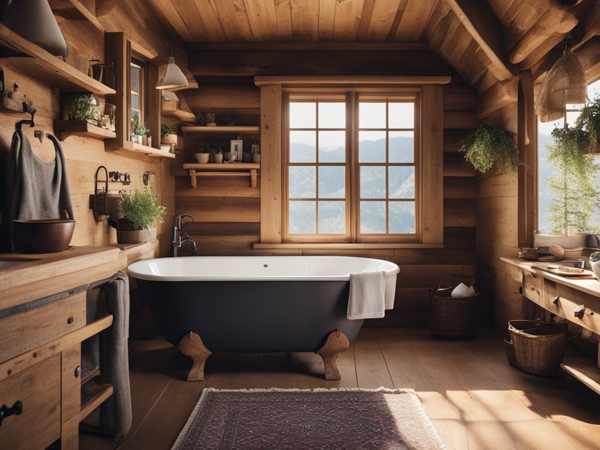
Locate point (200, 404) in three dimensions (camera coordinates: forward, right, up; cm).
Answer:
(296, -56, -102)

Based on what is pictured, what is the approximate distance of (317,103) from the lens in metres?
4.92

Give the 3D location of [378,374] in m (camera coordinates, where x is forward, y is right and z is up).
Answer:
(3.47, 0.53, -1.00)

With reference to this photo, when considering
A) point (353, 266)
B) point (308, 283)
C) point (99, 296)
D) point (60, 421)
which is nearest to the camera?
point (60, 421)

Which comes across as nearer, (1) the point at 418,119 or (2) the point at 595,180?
(2) the point at 595,180

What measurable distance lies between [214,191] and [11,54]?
2.75m

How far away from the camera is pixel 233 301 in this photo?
11.0ft

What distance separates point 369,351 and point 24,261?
262cm

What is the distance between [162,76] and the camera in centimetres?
407

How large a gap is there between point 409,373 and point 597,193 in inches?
69.9

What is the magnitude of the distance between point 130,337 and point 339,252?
1.94 metres

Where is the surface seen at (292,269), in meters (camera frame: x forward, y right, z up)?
(4.37, -0.06, -0.37)

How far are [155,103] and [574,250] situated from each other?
11.0 ft

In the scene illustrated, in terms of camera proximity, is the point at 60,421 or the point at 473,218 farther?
the point at 473,218

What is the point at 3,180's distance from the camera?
2.56 m

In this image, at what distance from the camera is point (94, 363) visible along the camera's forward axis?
2.51 meters

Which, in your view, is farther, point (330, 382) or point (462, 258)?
point (462, 258)

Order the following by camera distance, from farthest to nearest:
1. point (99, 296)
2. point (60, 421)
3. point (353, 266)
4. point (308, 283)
1. point (353, 266)
2. point (308, 283)
3. point (99, 296)
4. point (60, 421)

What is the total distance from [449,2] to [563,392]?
267cm

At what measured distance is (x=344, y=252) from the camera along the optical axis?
4792 mm

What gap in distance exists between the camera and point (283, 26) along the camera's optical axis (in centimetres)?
451

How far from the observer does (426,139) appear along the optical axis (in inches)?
188

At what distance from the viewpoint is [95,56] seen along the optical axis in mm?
3467
